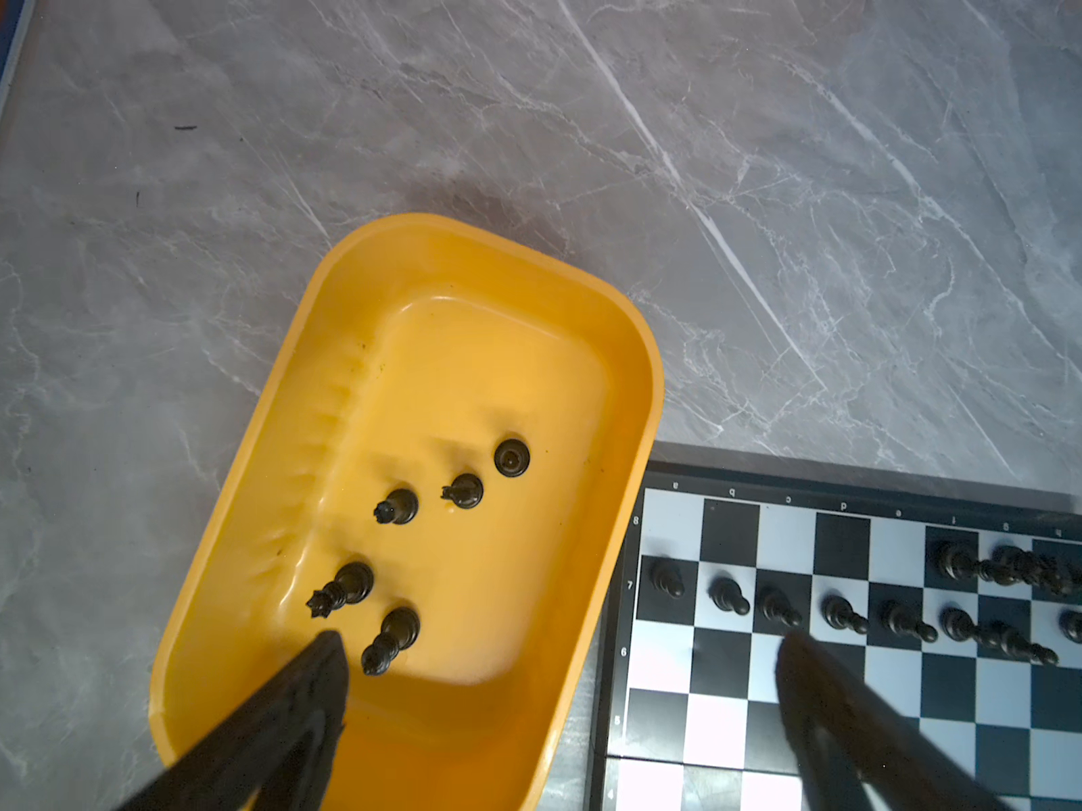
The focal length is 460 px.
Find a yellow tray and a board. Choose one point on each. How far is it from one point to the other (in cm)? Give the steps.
Yellow tray: at (456, 342), depth ≈ 26.1 cm
Board: at (690, 747), depth ≈ 23.6 cm
Difference across the image ≈ 23.7 cm
Depth difference = 26.1 - 23.6 = 2.5 cm
Straight-line distance = √(difference across the image² + depth difference²) = √(23.7² + 2.5²) = 23.8 cm
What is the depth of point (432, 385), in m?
0.258
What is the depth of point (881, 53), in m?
0.302
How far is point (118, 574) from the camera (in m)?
0.244
